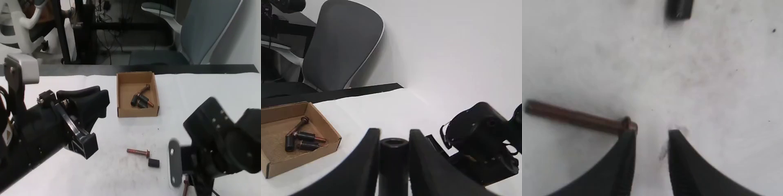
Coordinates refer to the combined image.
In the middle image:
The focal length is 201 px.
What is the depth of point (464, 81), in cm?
76.3
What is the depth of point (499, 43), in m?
0.669
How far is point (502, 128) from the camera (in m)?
0.265
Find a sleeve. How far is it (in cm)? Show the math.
Pixel: (393, 163)
Opposite edges: (379, 166), (407, 167)
Size in pixels = sqrt((407 - 379)^2 + (167 - 166)^2) = 28 px
Actual size ≈ 1.5 cm
Depth = focal length * actual size / size in pixels = 201 * 1.5 / 28 = 10.8 cm
